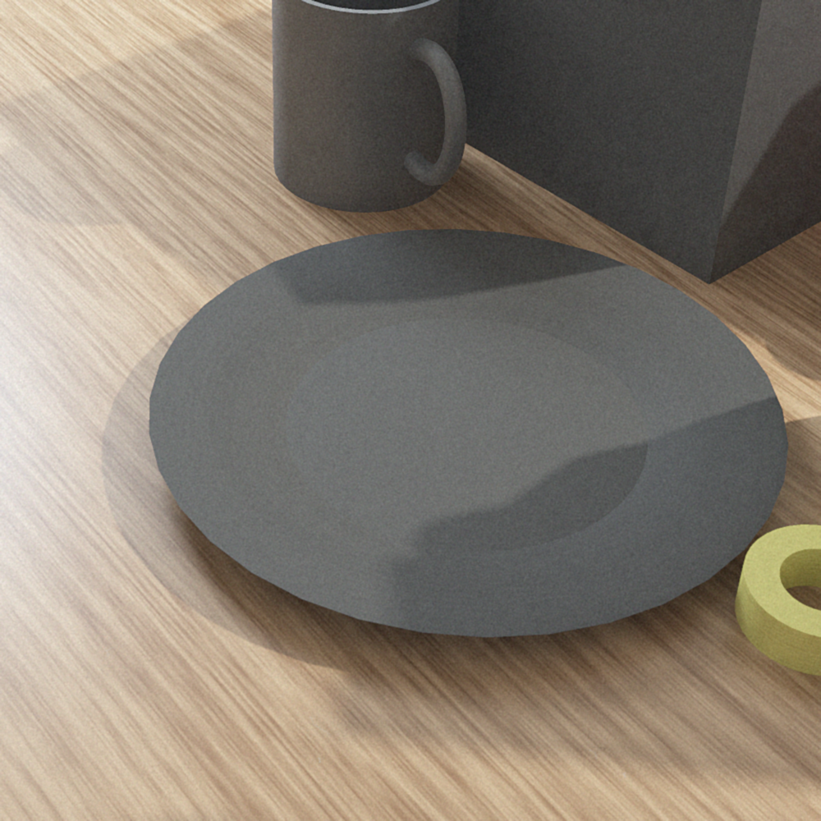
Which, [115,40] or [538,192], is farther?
[115,40]

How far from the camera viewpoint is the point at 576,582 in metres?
0.61

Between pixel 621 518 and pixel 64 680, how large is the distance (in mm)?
215

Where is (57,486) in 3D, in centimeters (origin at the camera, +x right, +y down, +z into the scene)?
(-13.6, 2.9, 65.5)

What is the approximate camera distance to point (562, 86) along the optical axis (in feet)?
2.62

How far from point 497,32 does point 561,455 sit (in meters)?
0.24

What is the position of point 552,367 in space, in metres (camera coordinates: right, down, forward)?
(0.060, -0.018, 0.720)

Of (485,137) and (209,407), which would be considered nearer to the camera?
(209,407)

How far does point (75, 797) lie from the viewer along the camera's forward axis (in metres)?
0.54

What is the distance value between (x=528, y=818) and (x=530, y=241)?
0.31 m

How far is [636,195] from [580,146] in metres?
0.04

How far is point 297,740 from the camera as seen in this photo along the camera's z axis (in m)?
0.56

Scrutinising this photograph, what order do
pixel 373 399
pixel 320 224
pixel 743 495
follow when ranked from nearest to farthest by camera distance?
pixel 743 495
pixel 373 399
pixel 320 224

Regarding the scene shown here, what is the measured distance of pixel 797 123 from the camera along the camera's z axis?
762mm

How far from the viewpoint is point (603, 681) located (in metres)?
0.59

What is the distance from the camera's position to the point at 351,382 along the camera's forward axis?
27.80 inches

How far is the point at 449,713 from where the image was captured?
576 mm
